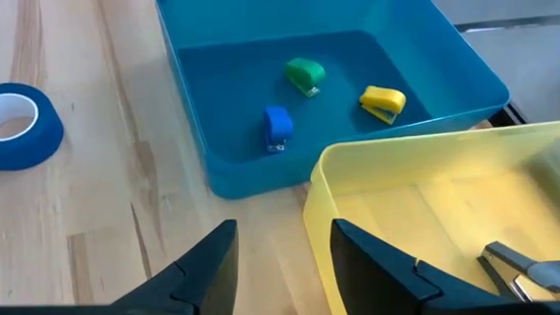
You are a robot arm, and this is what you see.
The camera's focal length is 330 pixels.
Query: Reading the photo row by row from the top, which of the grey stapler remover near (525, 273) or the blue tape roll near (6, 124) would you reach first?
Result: The blue tape roll.
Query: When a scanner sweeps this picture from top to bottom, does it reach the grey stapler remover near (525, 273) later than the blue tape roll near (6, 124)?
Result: Yes.
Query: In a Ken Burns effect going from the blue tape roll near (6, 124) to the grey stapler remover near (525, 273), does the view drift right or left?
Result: Right.
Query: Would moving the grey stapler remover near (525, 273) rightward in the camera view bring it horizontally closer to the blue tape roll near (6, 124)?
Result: No.
